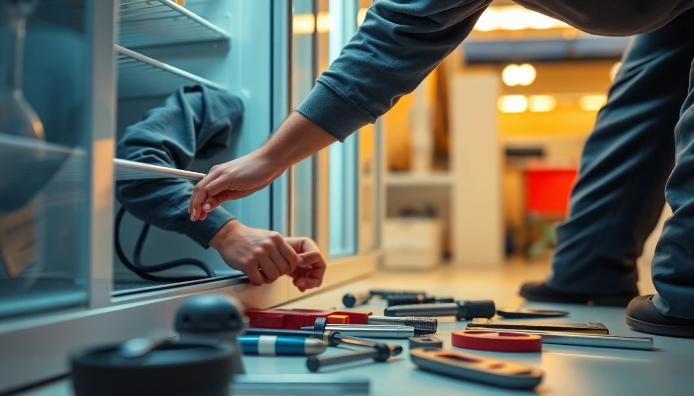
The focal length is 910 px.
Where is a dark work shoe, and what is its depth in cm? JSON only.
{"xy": [574, 297], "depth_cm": 173.5}
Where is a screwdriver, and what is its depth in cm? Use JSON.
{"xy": [446, 309], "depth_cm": 141.0}
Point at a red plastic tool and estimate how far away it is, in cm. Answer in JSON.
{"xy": [302, 317], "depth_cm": 127.3}
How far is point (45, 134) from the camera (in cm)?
108.5
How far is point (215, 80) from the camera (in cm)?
164.2
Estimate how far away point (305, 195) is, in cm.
177.7
